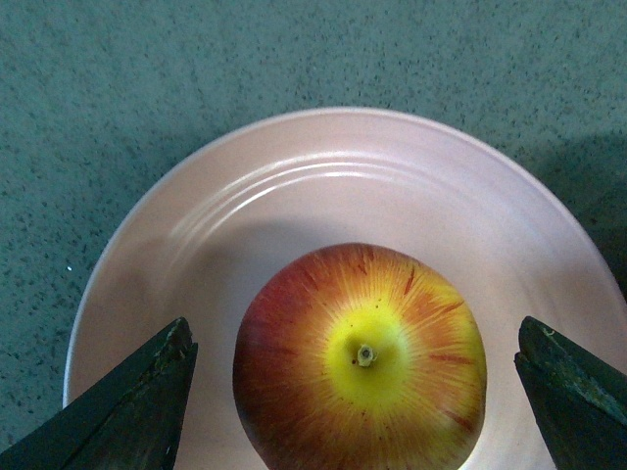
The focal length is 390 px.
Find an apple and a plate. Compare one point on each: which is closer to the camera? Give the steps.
Apple: pixel (360, 359), depth ~ 9.3 cm
Plate: pixel (297, 183), depth ~ 18.1 cm
Depths: 9.3 < 18.1
Closer: apple
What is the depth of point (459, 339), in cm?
9.7
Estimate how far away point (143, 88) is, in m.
0.215
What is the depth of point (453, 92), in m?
0.219
